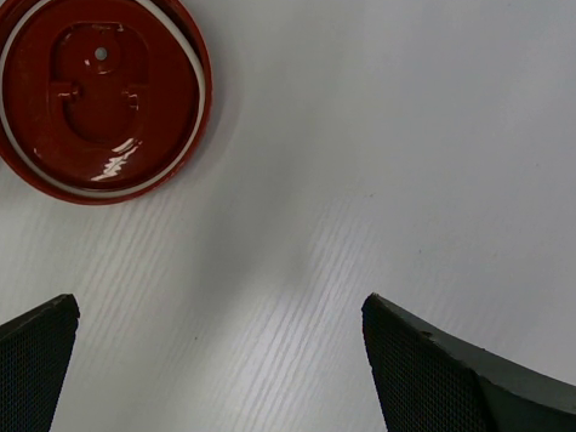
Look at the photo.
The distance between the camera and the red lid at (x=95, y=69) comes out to 240 millimetres.
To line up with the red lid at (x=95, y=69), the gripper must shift left.
